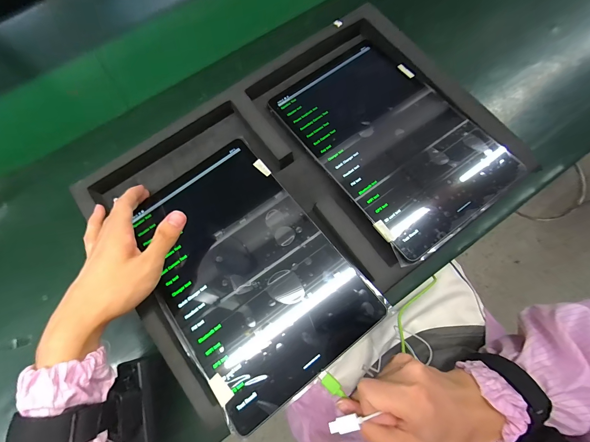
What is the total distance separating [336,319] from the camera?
0.25 metres

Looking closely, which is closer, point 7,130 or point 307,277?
point 307,277

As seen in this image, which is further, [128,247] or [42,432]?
[128,247]

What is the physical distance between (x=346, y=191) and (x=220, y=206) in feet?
1.00

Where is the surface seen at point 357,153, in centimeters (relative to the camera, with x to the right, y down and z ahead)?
(7.0, -7.6, 30.6)

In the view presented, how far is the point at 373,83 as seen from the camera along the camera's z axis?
33.9 cm

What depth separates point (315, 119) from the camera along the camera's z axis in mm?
328

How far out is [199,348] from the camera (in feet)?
0.83

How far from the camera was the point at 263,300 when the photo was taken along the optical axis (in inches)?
10.35

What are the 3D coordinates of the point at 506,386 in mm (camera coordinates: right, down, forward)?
(183, 144, 236)

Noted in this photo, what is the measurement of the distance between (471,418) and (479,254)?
3.028 feet

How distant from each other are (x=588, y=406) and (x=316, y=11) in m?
0.53

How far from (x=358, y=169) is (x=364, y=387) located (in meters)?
0.21

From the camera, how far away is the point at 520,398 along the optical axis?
230 millimetres

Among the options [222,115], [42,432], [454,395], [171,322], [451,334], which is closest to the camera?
[42,432]

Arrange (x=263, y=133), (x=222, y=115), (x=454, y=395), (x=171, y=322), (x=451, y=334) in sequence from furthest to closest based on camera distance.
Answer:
(x=451, y=334), (x=222, y=115), (x=263, y=133), (x=171, y=322), (x=454, y=395)

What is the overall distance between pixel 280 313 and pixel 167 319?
109mm

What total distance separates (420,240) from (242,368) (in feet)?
0.68

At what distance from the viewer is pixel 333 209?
0.29 m

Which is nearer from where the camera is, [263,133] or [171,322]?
[171,322]

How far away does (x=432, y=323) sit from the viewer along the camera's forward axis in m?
0.45

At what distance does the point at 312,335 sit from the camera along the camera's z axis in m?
0.25

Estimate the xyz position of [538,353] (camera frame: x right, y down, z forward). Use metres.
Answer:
(0.232, 0.126, 0.260)
